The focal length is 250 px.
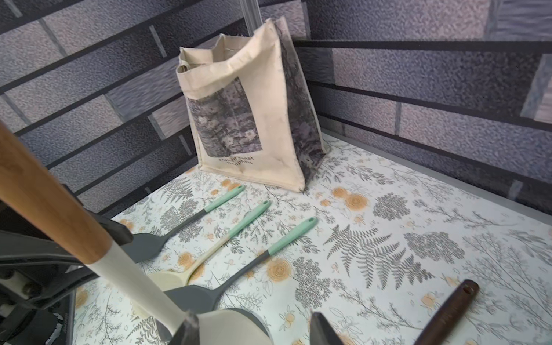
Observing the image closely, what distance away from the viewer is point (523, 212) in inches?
16.15

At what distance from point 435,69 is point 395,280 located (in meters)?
0.326

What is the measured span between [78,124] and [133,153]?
0.149m

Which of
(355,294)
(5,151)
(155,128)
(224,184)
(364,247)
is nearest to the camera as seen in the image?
(5,151)

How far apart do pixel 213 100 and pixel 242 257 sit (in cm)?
29.3

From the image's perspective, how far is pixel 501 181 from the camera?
1.482 feet

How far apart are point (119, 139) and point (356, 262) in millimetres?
658

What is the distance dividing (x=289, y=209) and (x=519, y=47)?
396 millimetres

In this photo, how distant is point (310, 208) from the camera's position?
51.4cm

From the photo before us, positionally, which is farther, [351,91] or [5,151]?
[351,91]

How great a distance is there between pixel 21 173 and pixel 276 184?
493 mm

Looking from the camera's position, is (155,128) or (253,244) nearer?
(253,244)

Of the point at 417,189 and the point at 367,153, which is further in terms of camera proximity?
the point at 367,153

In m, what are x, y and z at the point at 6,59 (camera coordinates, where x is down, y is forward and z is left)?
(-0.223, 0.474, 0.568)

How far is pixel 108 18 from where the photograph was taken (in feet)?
1.827

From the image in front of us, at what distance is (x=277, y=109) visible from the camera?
1.646 feet

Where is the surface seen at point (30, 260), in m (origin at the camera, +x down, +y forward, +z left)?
(0.054, 0.143, 0.161)

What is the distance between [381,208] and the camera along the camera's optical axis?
1.549ft

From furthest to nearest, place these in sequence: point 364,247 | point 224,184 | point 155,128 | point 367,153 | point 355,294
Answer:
1. point 155,128
2. point 224,184
3. point 367,153
4. point 364,247
5. point 355,294

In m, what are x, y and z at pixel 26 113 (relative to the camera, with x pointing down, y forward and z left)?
(-0.127, 0.519, 0.576)

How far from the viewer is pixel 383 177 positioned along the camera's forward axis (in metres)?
0.527

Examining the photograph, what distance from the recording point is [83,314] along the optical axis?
44.6 cm

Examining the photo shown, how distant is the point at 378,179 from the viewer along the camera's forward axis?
52.6cm
